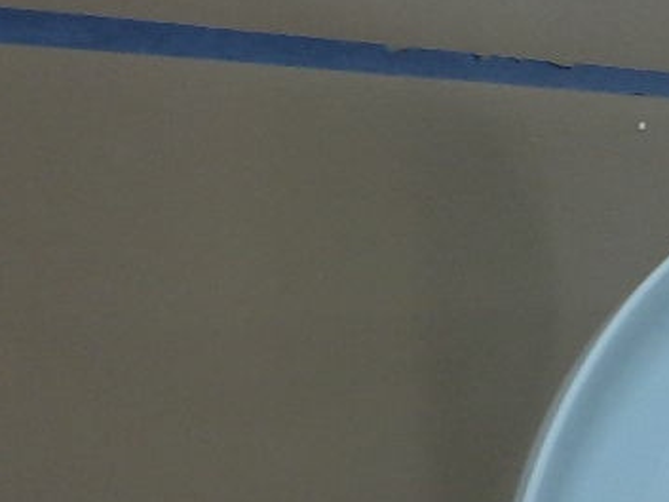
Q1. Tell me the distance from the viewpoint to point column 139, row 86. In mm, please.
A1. Close to 257 millimetres.

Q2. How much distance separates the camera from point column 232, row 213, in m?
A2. About 0.264 metres from the camera.

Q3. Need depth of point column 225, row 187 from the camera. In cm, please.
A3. The camera is 26.4 centimetres from point column 225, row 187.

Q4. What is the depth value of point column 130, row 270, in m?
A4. Point column 130, row 270 sits about 0.255 metres away.

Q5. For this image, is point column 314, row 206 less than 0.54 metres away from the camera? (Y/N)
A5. Y

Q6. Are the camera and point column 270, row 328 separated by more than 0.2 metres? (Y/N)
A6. Y

